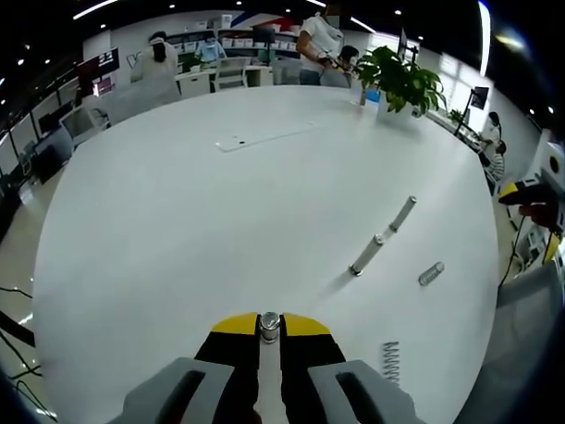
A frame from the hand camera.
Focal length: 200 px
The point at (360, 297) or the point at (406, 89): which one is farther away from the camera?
the point at (406, 89)
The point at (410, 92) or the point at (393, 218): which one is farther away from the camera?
the point at (410, 92)
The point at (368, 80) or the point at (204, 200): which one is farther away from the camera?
the point at (368, 80)
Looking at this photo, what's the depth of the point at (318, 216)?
approximately 247 millimetres
